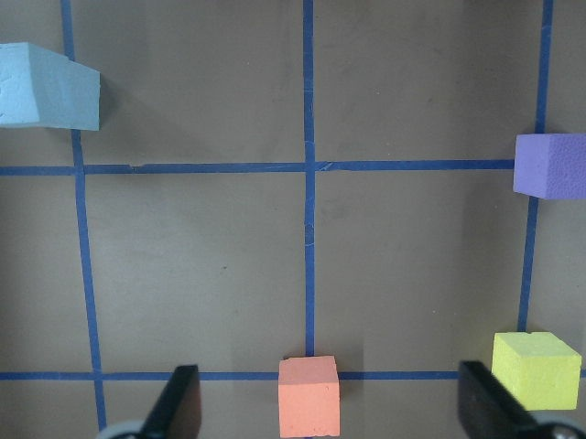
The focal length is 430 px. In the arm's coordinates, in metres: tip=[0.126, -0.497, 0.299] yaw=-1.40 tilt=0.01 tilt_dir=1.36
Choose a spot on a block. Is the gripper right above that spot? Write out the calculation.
Block: at (308, 380)
Spot straight below the gripper: (310, 243)
Error right in the image ≈ -0.007 m
Error up in the image ≈ -0.134 m
Image right, in the arm's axes = (cos(yaw), sin(yaw)) = (cos(-1.40), sin(-1.40)) = (0.170, -0.985)
Image up, in the arm's axes = (-sin(yaw), cos(yaw)) = (0.985, 0.170)
Move = error right × image right + error up × image up = -0.007 × (0.170, -0.985) + (-0.134) × (0.985, 0.170) = (-0.133, -0.016) m
Goal = tip + move = (0.126, -0.497) + (-0.133, -0.016) = (-0.007, -0.513) m
Length of the move = √((-0.133)² + (-0.016)²) = 0.134 m
Lined up (within 0.02 m)? 0.134 ≥ 0.02, so no
